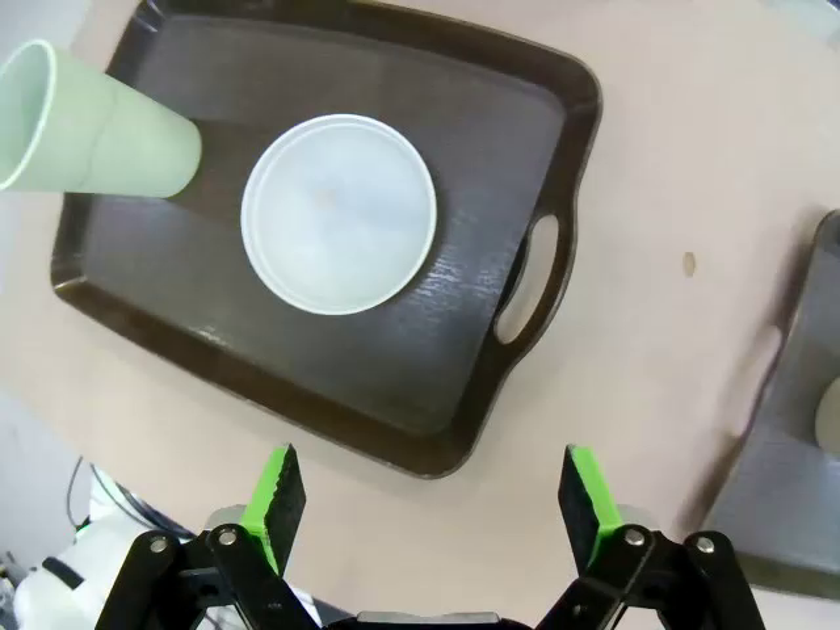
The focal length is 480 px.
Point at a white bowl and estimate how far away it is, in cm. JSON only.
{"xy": [339, 210], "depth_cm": 29.4}
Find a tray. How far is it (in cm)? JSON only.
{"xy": [398, 381], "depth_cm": 31.7}
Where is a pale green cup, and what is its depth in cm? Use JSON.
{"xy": [80, 131], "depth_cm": 19.2}
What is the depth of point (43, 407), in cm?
38.6
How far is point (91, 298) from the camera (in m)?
0.34
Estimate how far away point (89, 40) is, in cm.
33.5
